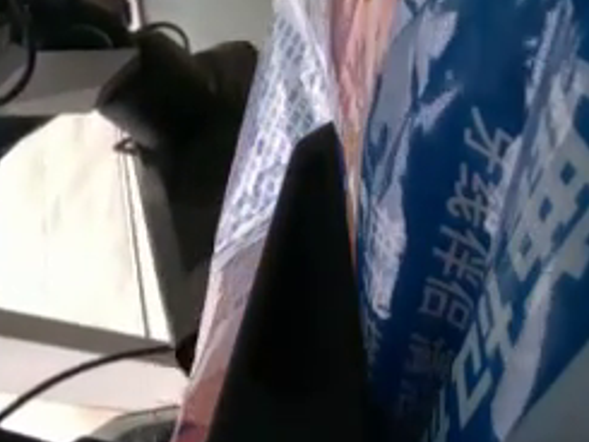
### farther from camera: point (x=378, y=140) or point (x=42, y=27)?
That would be point (x=42, y=27).

### Point (x=364, y=15) or point (x=525, y=145), which one's closer?
Point (x=525, y=145), by the look of it.

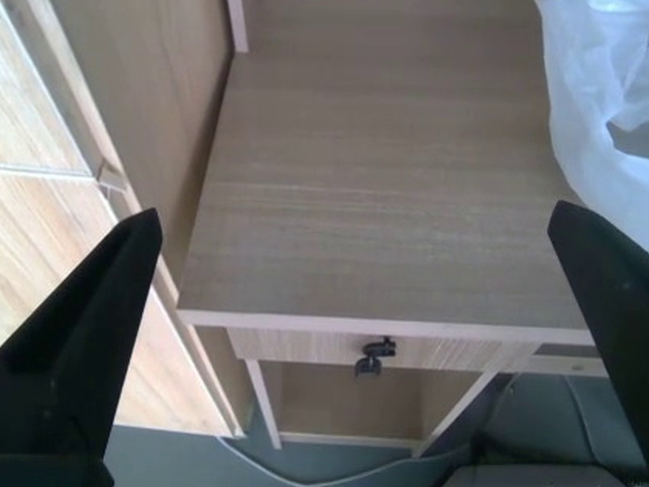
### farther from camera: point (x=603, y=194) or point (x=172, y=357)?
That would be point (x=172, y=357).

### Point (x=88, y=436) or point (x=366, y=353), which one's closer?
Point (x=88, y=436), by the look of it.

